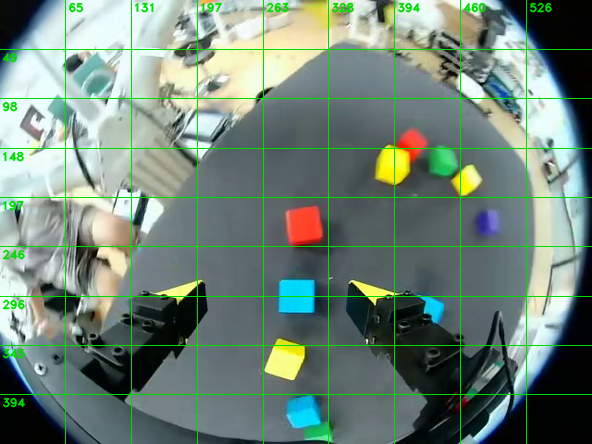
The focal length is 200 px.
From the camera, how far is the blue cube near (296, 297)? 16.0 centimeters
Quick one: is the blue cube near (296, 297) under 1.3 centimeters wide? nope
